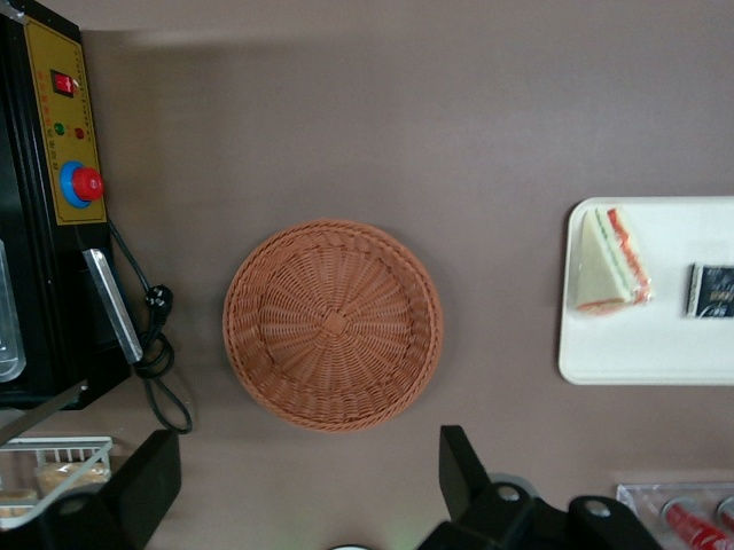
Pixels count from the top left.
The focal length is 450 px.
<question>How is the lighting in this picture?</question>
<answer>The lighting is soft and fairly dim, with gentle shadows around the objects.</answer>
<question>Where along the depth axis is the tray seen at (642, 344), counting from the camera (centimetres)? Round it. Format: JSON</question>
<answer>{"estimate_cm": 64}</answer>
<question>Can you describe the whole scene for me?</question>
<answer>A grey-brown surface is seen from above, with a round woven basket in the middle and a white tray holding a triangular sandwich and a small dark packet on the right. A black appliance with a yellow control panel and a coiled cord is on the left. Along the bottom are dark gripper parts, a white wire basket with wrapped items, and a clear container with red cans or bottles.</answer>
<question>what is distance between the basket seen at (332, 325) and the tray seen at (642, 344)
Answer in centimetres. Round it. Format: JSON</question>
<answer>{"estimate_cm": 45}</answer>
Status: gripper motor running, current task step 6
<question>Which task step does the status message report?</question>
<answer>The status message reports task step 6.</answer>
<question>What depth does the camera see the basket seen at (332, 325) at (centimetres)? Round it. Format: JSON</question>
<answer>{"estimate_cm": 63}</answer>
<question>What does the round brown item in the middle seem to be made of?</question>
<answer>It seems to be made of woven wicker or a similar woven material.</answer>
